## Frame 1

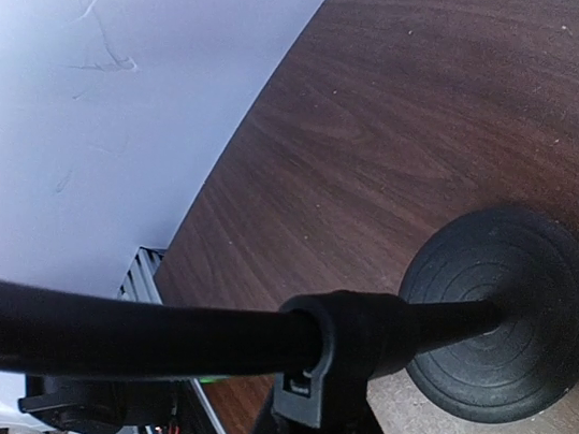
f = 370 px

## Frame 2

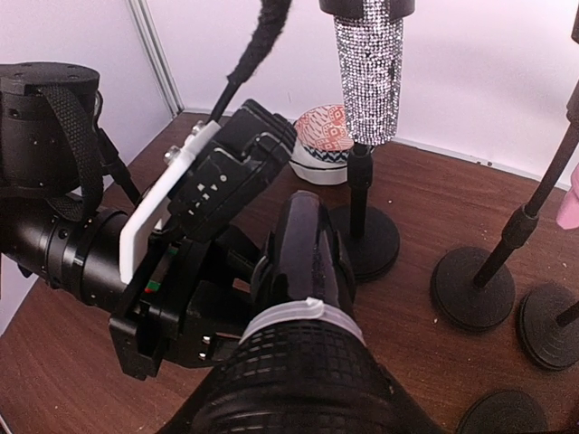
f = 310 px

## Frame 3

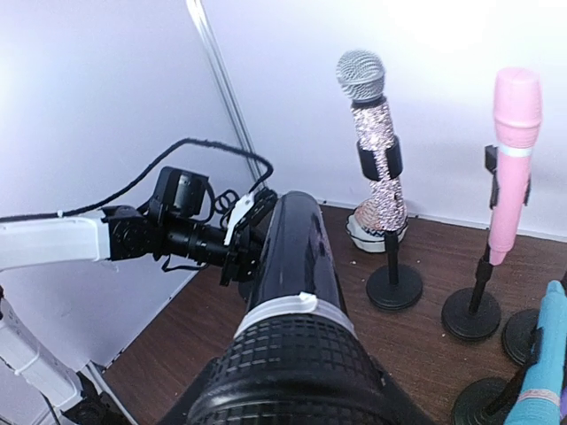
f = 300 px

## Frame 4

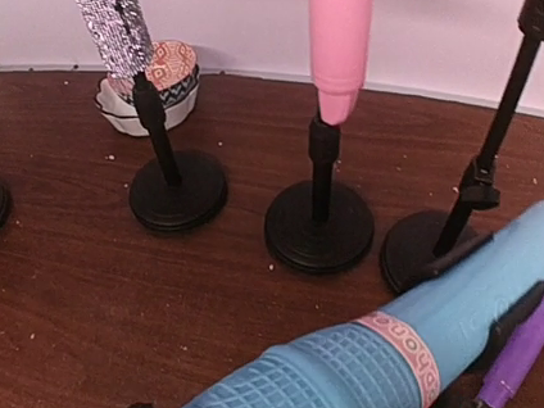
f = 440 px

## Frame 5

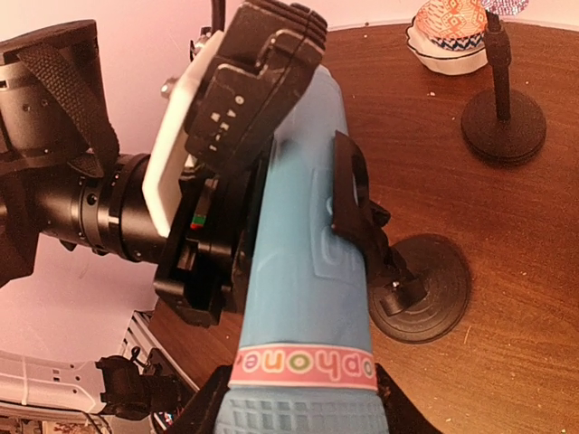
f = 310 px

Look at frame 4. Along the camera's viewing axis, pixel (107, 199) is 47.6 centimeters out.
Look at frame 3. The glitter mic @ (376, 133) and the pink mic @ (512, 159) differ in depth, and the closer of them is the pink mic.
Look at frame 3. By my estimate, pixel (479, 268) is 36.5 centimeters from the camera.
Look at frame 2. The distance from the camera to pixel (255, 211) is 43.5 centimeters.
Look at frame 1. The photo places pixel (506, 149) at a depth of 19.1 centimeters.
